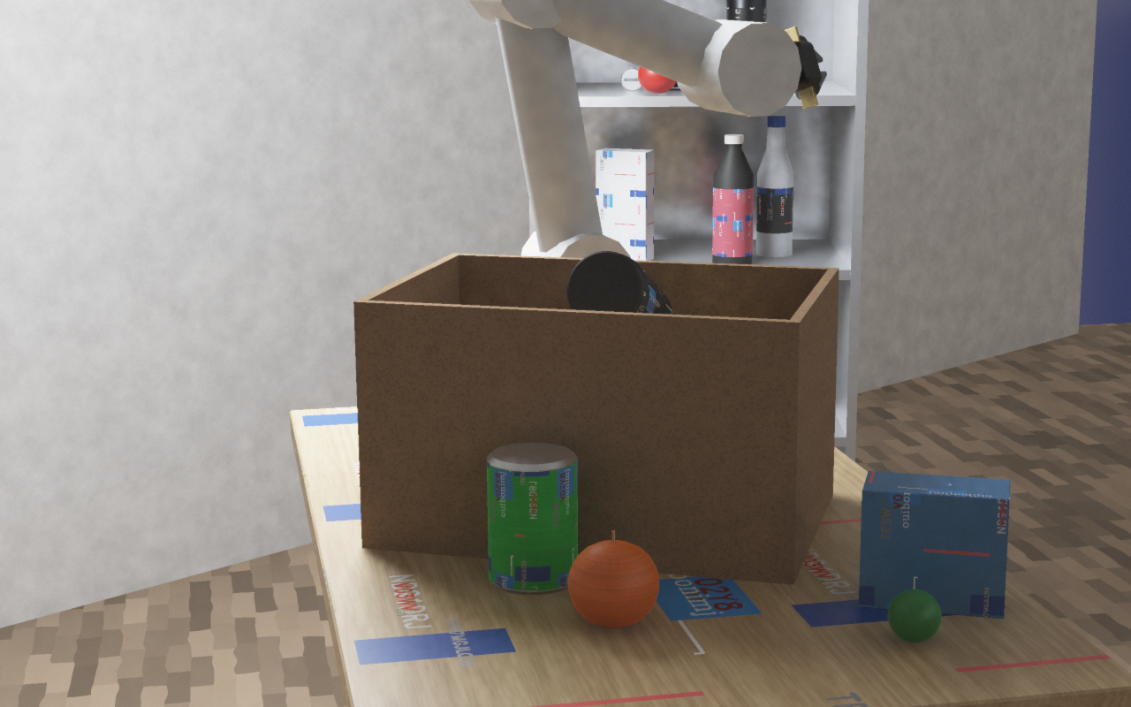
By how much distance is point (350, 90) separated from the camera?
4.061m

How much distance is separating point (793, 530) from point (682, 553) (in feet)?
0.316

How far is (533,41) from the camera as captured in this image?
1.860 meters

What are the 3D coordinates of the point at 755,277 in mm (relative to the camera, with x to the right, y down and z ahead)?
(179, -71, 1679)

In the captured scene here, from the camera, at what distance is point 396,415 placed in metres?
1.531

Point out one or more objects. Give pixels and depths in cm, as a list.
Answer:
- ball [914, 615]: 132.3 cm
- box [935, 541]: 138.9 cm

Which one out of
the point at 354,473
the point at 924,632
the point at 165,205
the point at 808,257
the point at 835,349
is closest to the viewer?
the point at 924,632

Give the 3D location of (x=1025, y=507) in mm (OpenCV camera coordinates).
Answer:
(1136, 381, 4409)

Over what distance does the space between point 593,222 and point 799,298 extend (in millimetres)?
331

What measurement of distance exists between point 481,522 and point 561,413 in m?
0.125

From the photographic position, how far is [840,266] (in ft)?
9.462

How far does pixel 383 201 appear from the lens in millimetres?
4175

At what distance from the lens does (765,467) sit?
1453 millimetres

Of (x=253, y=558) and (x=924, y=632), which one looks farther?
(x=253, y=558)

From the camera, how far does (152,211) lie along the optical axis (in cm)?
376.0

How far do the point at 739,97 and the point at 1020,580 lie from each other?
2.375 metres

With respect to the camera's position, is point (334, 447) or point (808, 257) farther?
point (808, 257)

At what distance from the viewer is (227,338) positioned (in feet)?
12.917
